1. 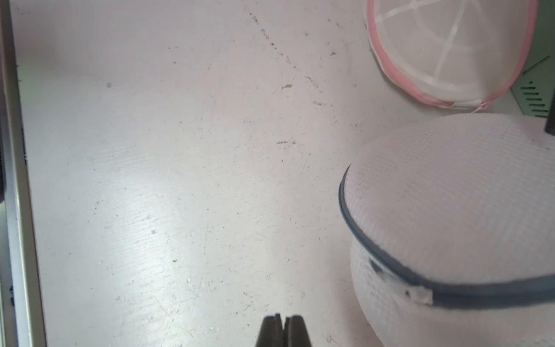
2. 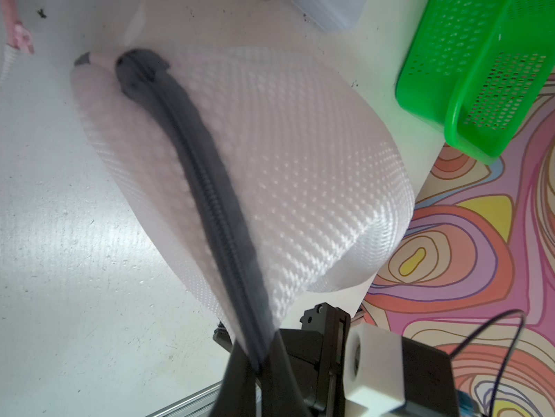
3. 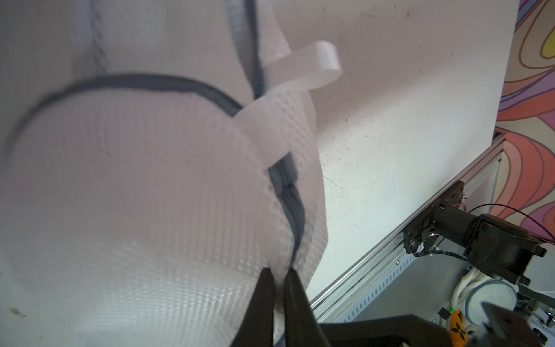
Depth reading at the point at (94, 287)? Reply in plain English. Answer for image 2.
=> The point at (94, 287) appears at a camera distance of 197 millimetres.
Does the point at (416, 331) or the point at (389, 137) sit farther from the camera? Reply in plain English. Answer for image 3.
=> Looking at the point at (416, 331) and the point at (389, 137), the one further back is the point at (389, 137).
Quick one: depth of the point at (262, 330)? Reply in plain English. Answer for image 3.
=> The distance from the camera to the point at (262, 330) is 61 millimetres.
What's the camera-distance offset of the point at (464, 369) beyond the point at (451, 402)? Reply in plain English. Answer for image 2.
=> The depth of the point at (464, 369) exceeds that of the point at (451, 402) by 474 millimetres.
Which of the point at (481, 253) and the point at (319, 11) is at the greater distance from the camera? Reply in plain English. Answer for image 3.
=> In terms of distance to the camera, between the point at (481, 253) and the point at (319, 11) the larger belongs to the point at (481, 253).
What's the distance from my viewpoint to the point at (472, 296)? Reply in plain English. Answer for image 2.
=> The z-distance from the camera to the point at (472, 296) is 590 millimetres.
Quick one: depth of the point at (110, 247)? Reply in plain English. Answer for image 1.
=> The image puts the point at (110, 247) at a depth of 202 millimetres.
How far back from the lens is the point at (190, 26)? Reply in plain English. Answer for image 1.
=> In camera coordinates, the point at (190, 26) has a depth of 262 millimetres.
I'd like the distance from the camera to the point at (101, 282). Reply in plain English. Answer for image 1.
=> The image puts the point at (101, 282) at a depth of 194 millimetres.
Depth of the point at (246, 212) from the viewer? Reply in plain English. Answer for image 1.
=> Along the camera's viewing axis, the point at (246, 212) is 216 millimetres out.
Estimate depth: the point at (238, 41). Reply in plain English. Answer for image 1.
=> The depth of the point at (238, 41) is 261 millimetres.
